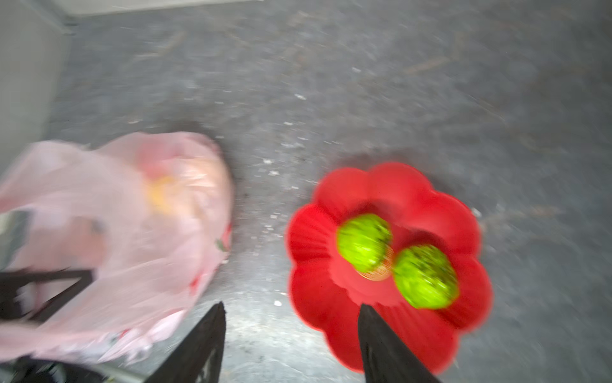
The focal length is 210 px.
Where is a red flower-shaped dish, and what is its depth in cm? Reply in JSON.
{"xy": [428, 217], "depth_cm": 30.0}
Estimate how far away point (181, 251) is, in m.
0.271
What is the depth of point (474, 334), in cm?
28.9
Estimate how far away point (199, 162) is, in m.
0.336
